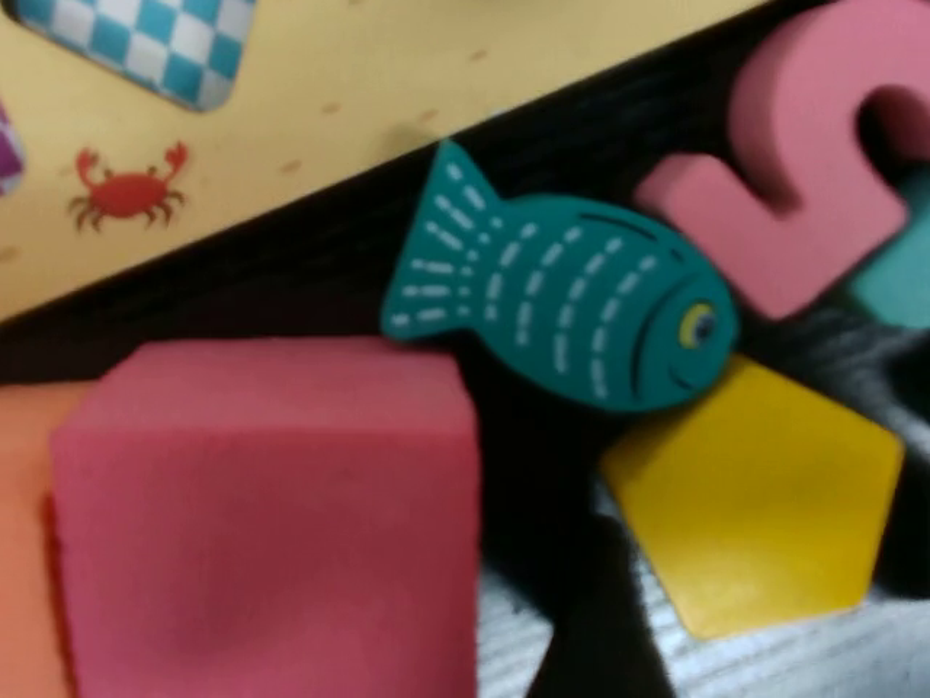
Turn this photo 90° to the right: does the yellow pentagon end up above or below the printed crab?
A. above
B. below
B. below
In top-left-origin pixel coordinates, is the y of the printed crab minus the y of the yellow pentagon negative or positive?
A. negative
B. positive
A. negative
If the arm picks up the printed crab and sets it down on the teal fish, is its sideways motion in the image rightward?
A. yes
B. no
A. yes
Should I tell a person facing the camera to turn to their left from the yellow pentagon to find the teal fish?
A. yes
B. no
B. no
